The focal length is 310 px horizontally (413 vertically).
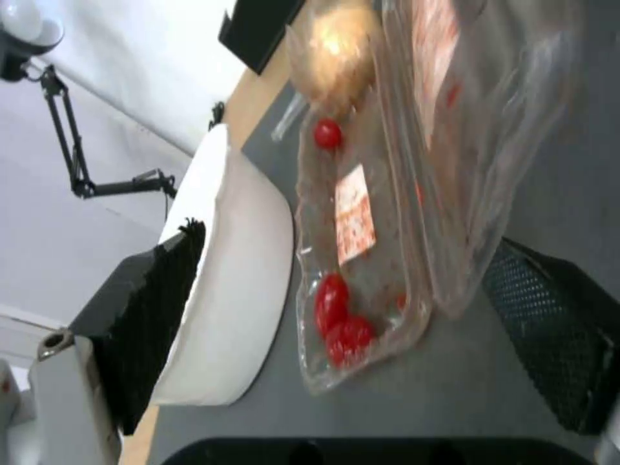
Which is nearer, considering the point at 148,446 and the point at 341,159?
the point at 341,159

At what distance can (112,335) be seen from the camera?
72 millimetres

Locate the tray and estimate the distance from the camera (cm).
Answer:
(369, 245), 23.2 cm

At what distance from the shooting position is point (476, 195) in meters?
0.17

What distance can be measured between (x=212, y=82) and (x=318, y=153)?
0.65 meters

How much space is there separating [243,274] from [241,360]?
62mm

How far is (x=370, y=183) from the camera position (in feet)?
0.83

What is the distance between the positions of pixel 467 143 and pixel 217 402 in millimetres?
289

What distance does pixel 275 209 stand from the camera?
31.3 centimetres

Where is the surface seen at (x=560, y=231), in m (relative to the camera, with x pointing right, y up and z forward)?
(0.110, -0.001, 0.139)

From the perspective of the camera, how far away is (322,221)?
278mm

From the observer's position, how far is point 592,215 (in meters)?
0.13

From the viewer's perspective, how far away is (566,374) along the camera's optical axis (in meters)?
0.08

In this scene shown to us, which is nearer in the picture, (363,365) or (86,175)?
(363,365)

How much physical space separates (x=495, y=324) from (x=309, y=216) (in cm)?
16.6

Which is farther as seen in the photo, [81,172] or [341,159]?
[81,172]

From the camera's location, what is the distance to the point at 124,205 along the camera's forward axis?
3.394 feet

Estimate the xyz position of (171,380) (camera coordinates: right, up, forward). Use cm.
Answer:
(-11.6, -9.3, 25.7)
